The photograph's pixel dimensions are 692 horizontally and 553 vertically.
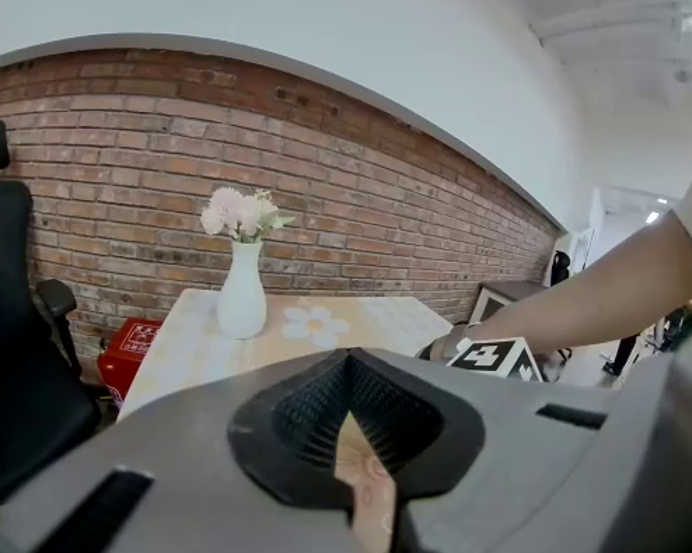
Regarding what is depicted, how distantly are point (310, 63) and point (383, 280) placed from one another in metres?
0.867

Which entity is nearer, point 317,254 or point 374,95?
point 374,95

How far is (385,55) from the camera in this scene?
0.456 meters

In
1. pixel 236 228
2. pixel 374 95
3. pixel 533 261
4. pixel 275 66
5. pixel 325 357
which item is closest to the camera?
pixel 325 357

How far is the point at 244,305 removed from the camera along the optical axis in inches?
15.35

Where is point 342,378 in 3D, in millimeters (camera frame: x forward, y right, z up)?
(104, -2, -52)

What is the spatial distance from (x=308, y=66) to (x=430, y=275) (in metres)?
1.058

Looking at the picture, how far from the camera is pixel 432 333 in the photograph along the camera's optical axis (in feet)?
1.978

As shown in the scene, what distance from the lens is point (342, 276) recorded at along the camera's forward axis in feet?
2.855

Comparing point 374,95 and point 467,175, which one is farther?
point 467,175

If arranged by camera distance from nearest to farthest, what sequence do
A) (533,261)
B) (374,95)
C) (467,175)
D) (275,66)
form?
(275,66) → (374,95) → (467,175) → (533,261)

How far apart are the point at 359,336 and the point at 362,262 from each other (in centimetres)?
41.5

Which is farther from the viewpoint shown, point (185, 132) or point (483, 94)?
point (483, 94)

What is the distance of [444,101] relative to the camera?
1.977ft

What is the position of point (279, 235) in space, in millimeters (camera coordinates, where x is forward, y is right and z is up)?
(702, -231, 138)

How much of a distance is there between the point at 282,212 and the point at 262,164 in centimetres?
17.0

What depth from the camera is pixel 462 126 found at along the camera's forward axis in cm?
67.9

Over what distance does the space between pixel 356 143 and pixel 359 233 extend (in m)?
0.346

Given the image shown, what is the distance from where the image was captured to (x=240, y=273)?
375 mm

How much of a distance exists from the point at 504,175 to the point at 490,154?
22.2cm

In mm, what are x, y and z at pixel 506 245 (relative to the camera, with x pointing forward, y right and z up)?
(1372, 1217, 201)

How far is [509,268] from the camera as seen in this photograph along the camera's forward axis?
1516mm

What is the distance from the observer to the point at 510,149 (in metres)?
0.847
